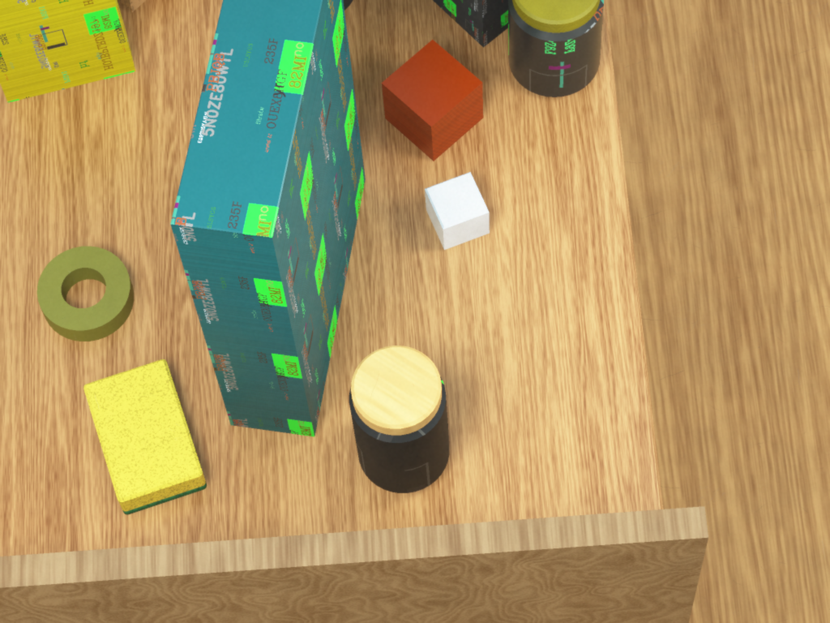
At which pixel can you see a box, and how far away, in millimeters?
[272, 205], 1309 millimeters

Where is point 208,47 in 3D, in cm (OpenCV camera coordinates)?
(-15.5, -19.9, 171.7)

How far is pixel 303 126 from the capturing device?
135.9 centimetres

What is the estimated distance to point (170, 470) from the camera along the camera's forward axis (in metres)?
1.543

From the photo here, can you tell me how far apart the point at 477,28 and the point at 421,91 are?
88 mm

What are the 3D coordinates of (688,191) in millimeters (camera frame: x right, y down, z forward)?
(306, -134, 2552)

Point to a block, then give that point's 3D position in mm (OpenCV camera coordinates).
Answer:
(457, 211), at (30, -71, 1610)

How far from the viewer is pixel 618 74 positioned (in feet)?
8.593

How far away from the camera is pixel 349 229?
1616 millimetres

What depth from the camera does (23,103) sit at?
1.702 meters

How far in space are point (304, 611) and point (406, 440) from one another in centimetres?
12.7

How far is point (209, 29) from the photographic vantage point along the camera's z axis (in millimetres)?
1723

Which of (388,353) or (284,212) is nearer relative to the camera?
(284,212)

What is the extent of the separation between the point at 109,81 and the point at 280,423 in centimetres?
31.7

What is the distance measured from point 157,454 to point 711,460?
3.272 feet

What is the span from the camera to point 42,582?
4.533 ft

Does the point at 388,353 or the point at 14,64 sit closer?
the point at 388,353

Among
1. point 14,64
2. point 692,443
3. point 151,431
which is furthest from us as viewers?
point 692,443

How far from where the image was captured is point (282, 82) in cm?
134.4
